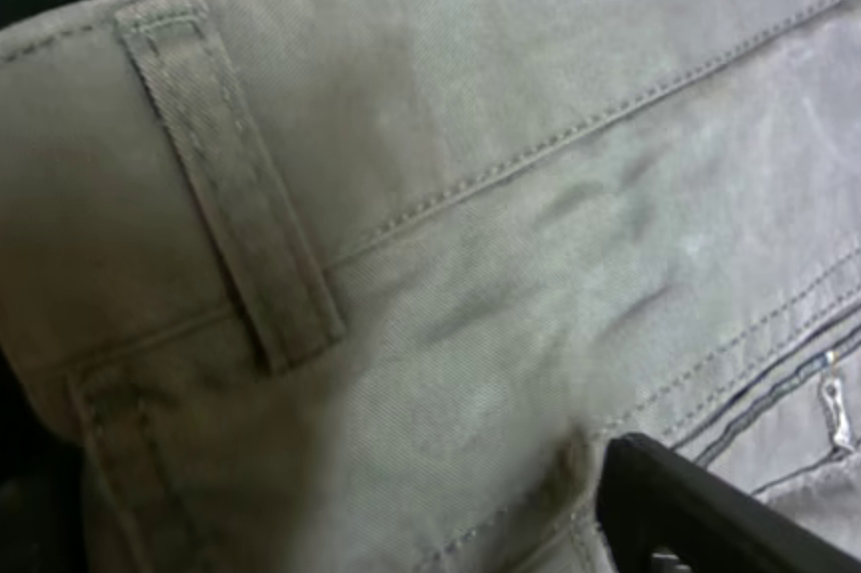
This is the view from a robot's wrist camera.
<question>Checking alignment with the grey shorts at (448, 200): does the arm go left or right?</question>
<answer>Easy: right.</answer>
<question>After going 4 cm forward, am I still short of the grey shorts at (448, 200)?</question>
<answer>no</answer>
